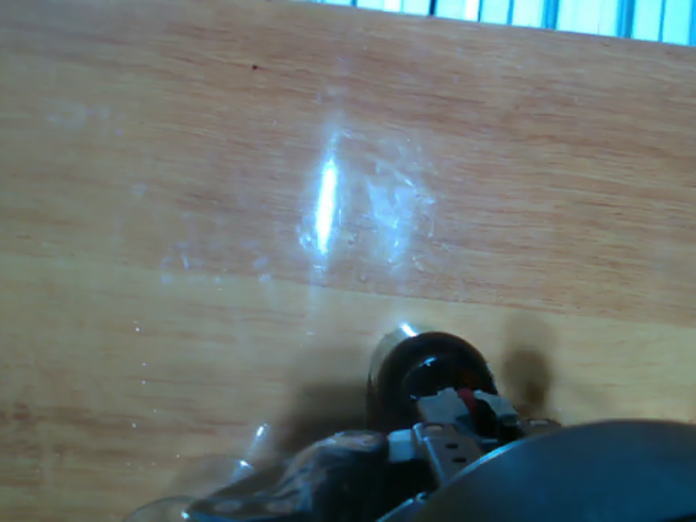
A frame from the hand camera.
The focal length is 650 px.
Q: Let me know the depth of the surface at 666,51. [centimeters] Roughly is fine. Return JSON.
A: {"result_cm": 38}
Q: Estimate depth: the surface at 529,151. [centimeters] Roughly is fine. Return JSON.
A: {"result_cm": 38}
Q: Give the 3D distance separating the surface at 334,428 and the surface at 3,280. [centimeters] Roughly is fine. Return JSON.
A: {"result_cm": 20}
